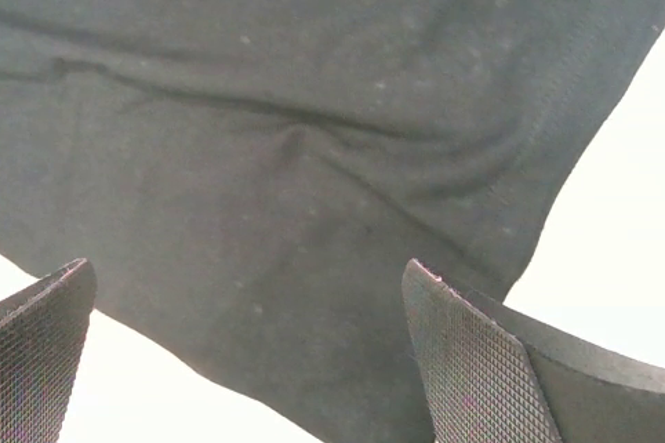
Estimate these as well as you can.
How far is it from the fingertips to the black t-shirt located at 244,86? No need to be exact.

0.11 m

